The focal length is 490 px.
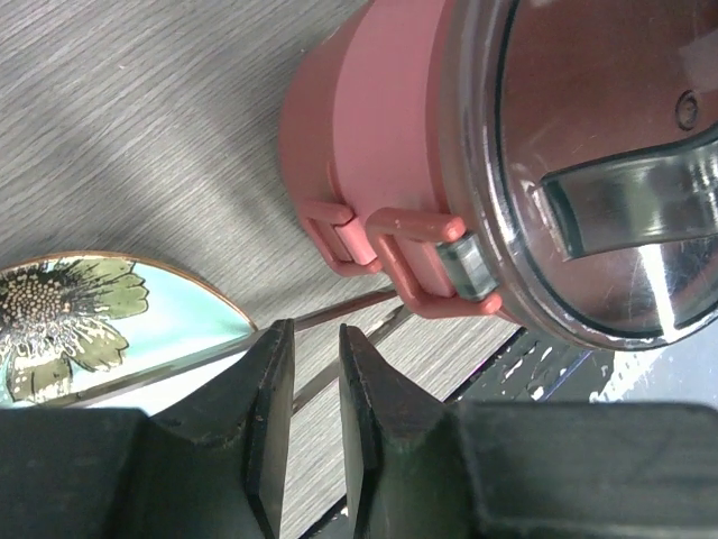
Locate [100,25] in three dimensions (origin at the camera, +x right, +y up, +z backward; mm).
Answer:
(-126, 119, -226)

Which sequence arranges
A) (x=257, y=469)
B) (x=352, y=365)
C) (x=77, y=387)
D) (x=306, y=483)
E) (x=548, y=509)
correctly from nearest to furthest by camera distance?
(x=548, y=509) → (x=257, y=469) → (x=352, y=365) → (x=77, y=387) → (x=306, y=483)

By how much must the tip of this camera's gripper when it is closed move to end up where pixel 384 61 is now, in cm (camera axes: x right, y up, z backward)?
(2.1, 8.3, -0.2)

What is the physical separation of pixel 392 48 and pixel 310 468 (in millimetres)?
267

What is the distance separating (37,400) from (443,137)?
235 millimetres

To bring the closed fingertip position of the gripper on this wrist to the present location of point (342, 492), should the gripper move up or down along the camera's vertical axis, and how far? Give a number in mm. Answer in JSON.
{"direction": "down", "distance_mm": 136}

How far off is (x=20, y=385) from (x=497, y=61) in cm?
25.2

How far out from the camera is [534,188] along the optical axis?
0.122 metres

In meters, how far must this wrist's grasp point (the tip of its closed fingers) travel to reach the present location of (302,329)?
0.152

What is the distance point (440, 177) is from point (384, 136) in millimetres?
30

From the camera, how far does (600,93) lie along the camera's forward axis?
128mm

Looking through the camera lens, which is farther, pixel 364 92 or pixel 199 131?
pixel 199 131

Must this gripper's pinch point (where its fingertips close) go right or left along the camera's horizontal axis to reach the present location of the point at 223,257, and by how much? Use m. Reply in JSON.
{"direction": "left", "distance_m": 0.063}

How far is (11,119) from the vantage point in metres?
0.216

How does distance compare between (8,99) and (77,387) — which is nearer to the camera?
(8,99)

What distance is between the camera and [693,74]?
0.139m

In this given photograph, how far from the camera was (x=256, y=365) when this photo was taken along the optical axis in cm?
10.3

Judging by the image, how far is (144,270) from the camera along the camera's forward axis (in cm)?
23.4

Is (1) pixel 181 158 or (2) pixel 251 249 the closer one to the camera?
(1) pixel 181 158

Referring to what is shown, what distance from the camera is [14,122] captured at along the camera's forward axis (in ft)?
0.710

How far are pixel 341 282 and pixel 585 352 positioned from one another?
23.6 centimetres

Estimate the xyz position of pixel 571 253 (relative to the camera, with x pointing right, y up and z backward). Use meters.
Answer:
(0.055, 0.004, -0.129)

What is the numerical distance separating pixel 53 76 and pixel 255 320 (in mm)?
161

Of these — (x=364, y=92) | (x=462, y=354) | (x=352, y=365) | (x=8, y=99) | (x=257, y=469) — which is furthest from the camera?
(x=462, y=354)

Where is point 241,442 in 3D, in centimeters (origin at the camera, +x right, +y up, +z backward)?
(-1.5, -2.2, -6.0)

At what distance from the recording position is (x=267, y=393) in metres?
0.088

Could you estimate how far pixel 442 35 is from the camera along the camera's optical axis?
12.2 centimetres
